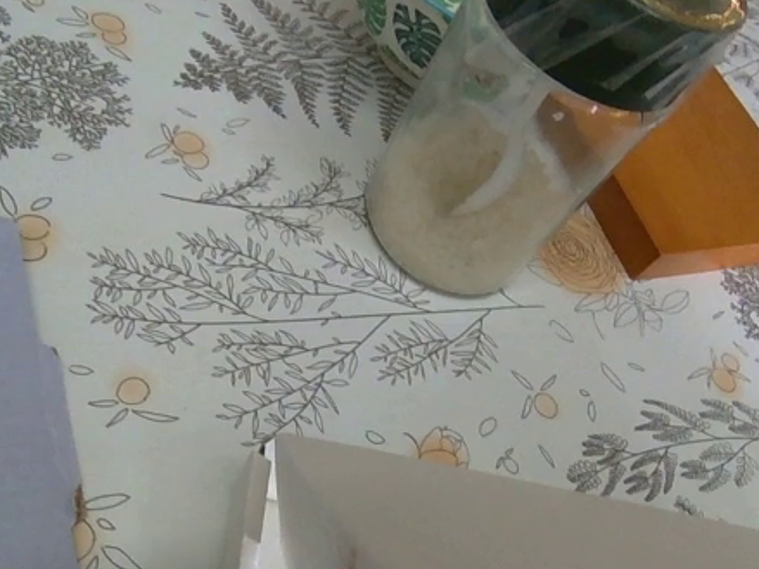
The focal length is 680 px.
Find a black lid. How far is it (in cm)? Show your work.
Position in the image: (621, 25)
Endpoints: (502, 29), (737, 29)
Apparent size = 737 - 502 = 235 px
True size ≈ 5.4 cm
Distance = focal length * true size / apparent size = 680 * 5.4 / 235 = 15.6 cm
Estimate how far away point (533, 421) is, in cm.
22.2
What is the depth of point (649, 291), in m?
0.27
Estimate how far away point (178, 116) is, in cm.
23.2
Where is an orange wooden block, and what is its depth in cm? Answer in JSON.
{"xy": [702, 198], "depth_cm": 28.7}
